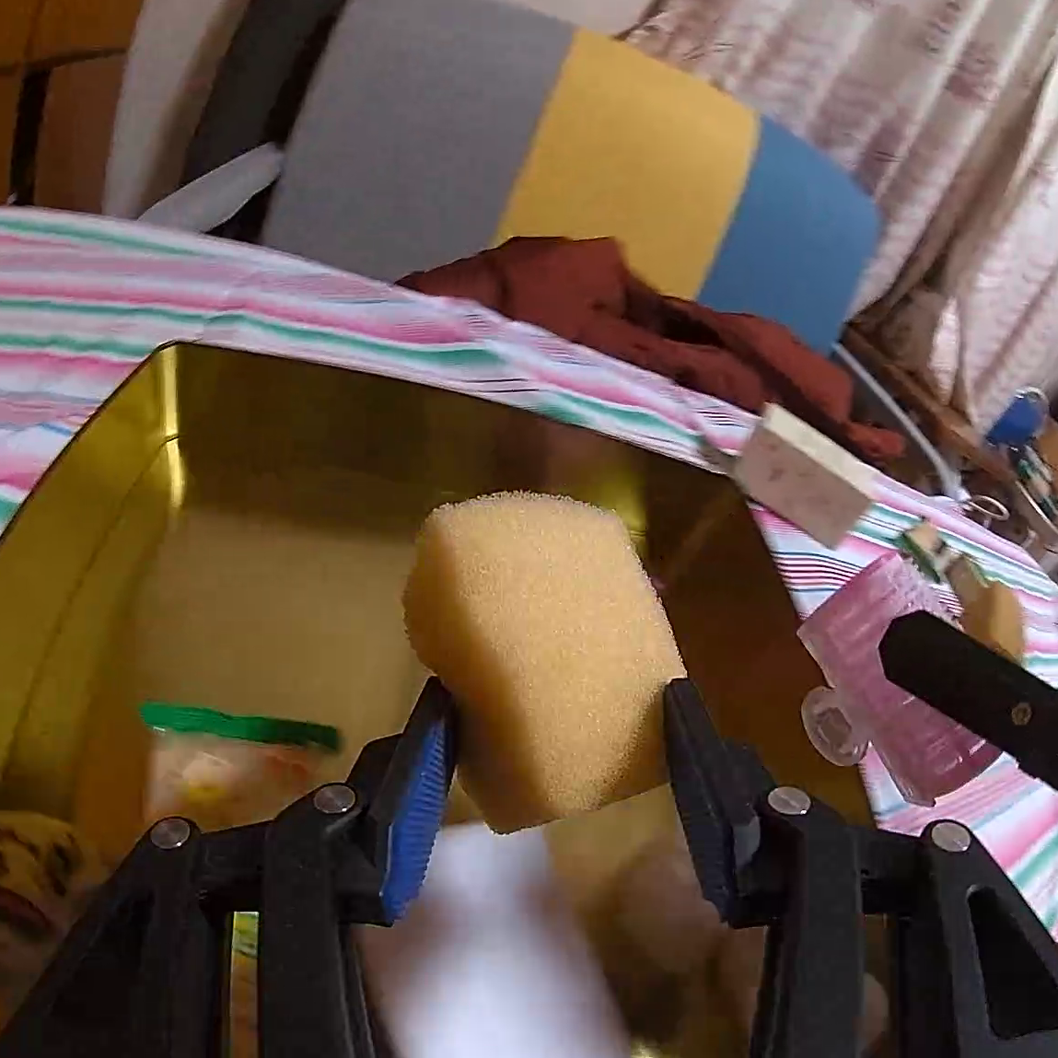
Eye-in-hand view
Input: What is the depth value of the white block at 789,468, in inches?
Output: 14 in.
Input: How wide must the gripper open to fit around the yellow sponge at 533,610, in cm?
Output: 5 cm.
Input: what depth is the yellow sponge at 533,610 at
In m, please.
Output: 0.11 m.
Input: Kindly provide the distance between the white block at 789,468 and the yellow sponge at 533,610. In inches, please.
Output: 12 in.
